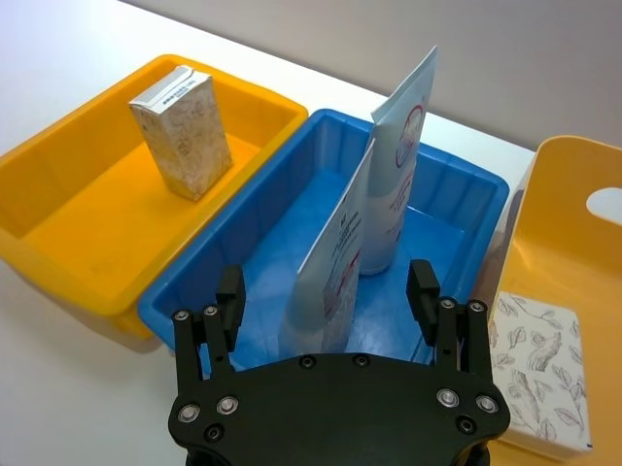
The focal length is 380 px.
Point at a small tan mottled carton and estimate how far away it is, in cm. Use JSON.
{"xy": [183, 130], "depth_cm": 30.3}
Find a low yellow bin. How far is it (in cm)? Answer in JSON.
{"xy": [77, 234], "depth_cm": 33.6}
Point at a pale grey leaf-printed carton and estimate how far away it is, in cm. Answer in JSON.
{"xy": [535, 374], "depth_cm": 25.2}
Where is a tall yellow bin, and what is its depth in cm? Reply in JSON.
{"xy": [573, 223], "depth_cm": 30.9}
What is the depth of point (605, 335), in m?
0.299
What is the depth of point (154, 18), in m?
0.555
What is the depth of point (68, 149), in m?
0.332
